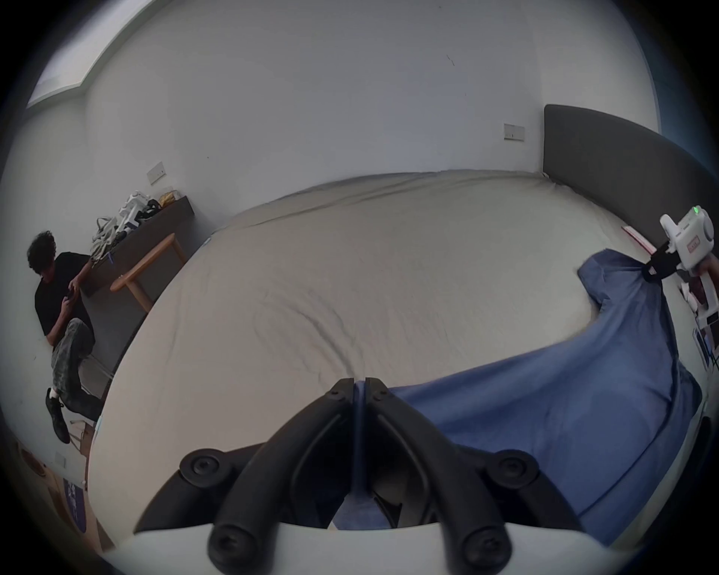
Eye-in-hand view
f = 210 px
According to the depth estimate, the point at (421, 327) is 30.1 centimeters from the camera.
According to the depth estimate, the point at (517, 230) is 45.5 centimeters from the camera.
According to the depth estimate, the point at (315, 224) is 66.1 centimeters from the camera.
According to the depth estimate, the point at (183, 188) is 91.6 centimeters from the camera.
